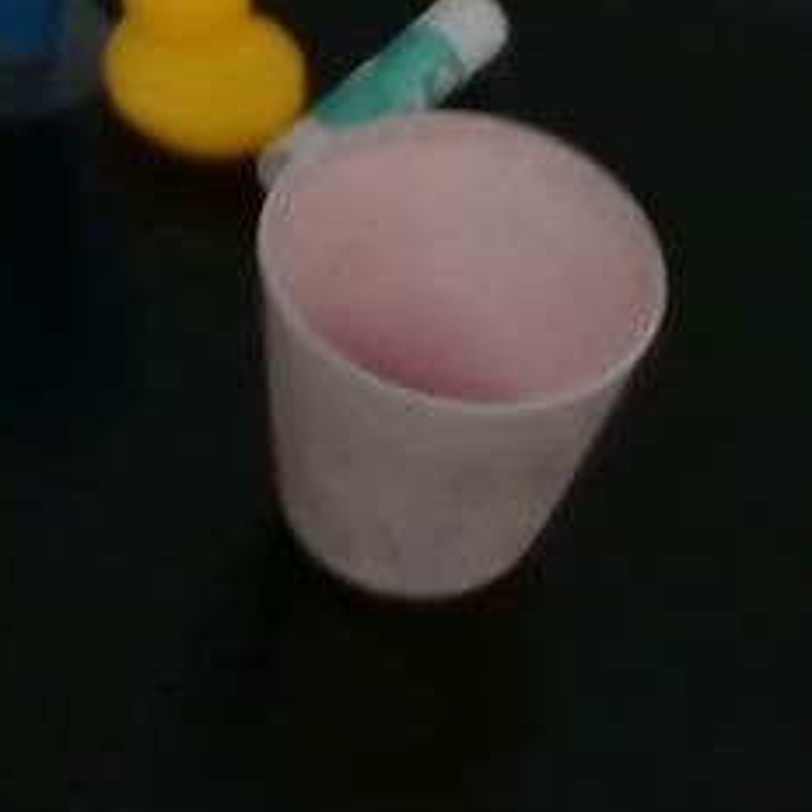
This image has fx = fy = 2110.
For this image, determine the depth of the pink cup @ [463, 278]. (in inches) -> 18.9 in
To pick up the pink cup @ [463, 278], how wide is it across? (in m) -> 0.078 m
